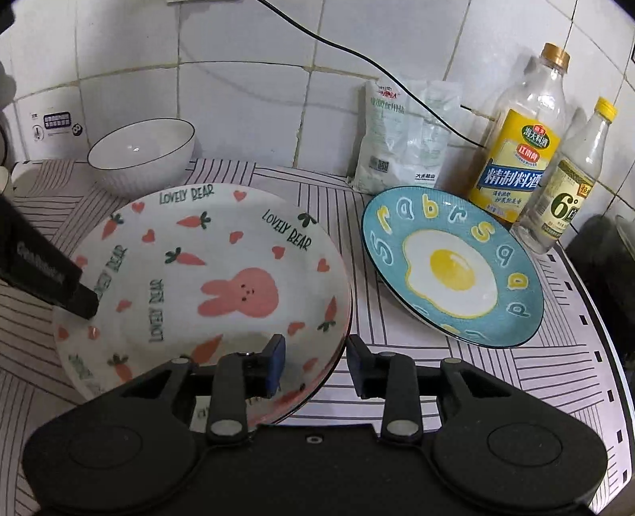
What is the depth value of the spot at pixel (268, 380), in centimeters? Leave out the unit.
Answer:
9.0
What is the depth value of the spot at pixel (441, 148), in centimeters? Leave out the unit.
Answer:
29.3
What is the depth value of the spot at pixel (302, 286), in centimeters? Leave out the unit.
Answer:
19.5
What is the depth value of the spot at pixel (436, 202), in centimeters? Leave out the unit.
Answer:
31.6
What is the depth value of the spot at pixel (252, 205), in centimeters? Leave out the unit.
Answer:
23.5
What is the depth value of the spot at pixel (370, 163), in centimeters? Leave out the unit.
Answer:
30.9
